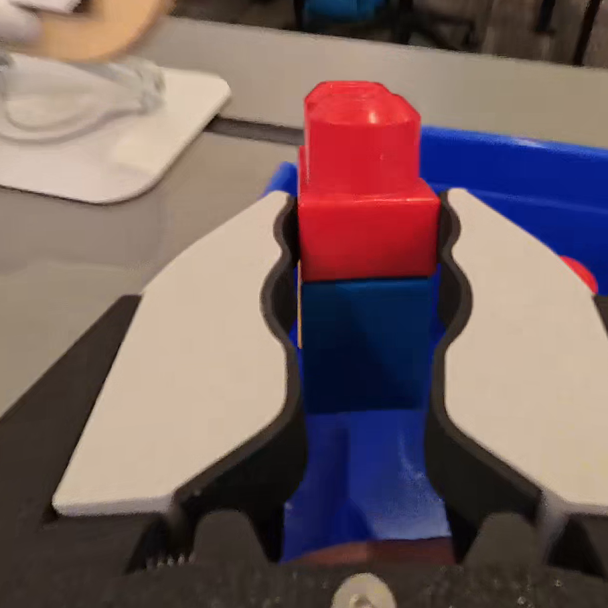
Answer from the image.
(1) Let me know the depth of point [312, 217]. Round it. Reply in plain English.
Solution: The camera is separated from point [312, 217] by 12 cm.
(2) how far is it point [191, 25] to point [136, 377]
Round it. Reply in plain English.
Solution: distance from point [191, 25] to point [136, 377] is roughly 53 cm
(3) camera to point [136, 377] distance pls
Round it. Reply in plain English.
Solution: The depth of point [136, 377] is 8 cm.
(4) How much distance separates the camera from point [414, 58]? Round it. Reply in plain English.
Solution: From the viewpoint of this photo, point [414, 58] is 46 cm away.
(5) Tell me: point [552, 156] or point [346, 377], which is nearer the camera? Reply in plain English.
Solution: Checking point [552, 156] against point [346, 377], the one with less depth is point [346, 377].
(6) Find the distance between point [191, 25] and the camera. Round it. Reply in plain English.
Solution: The camera sees point [191, 25] at a depth of 52 cm.
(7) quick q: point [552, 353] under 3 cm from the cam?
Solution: no
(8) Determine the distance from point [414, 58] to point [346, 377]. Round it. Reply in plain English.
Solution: Measured point to point, point [414, 58] and point [346, 377] are 41 cm apart.
